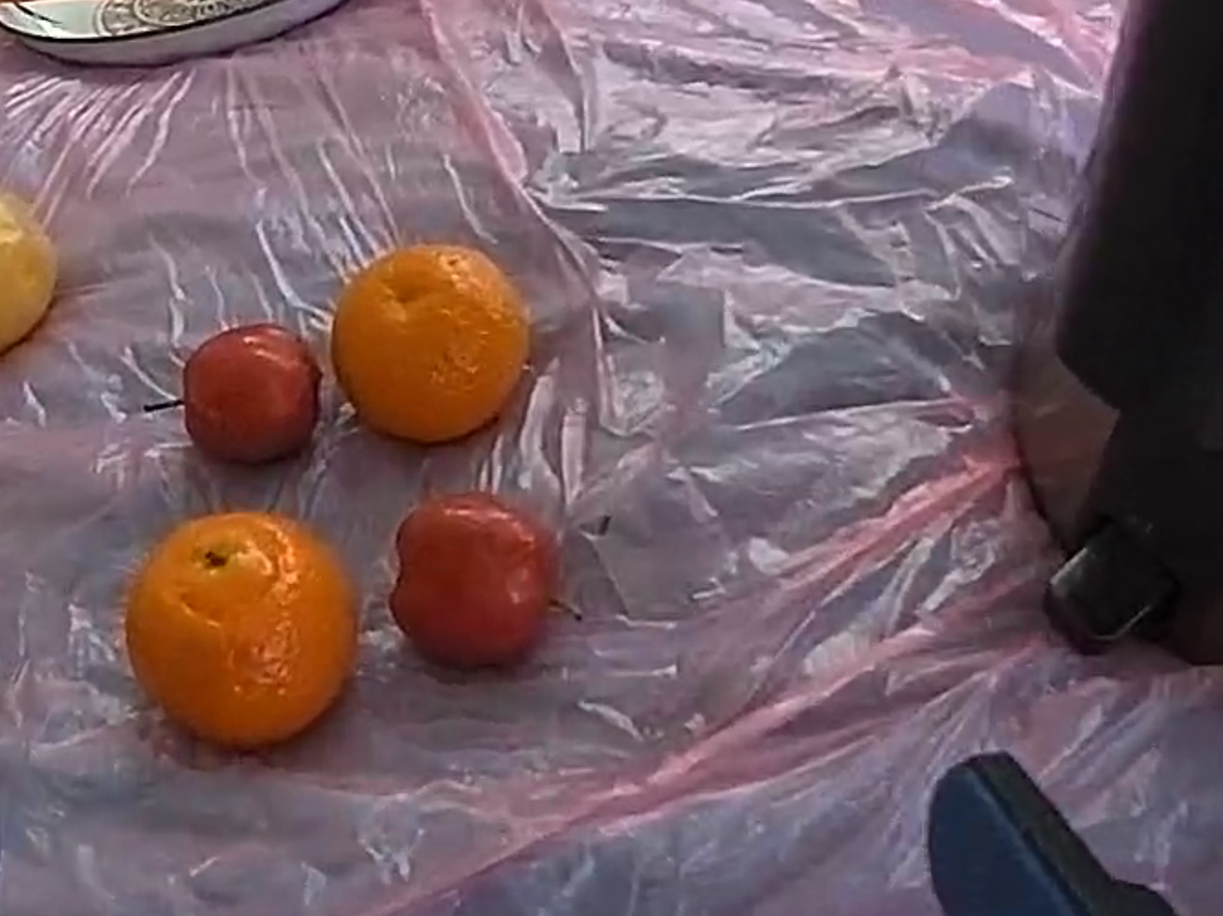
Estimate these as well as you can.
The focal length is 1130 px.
Which of the two, the large orange seen at (235,601) or the small red apple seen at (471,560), is physically smaller?

small red apple

Given the large orange seen at (235,601), is the small red apple left or right of it in the image?

right

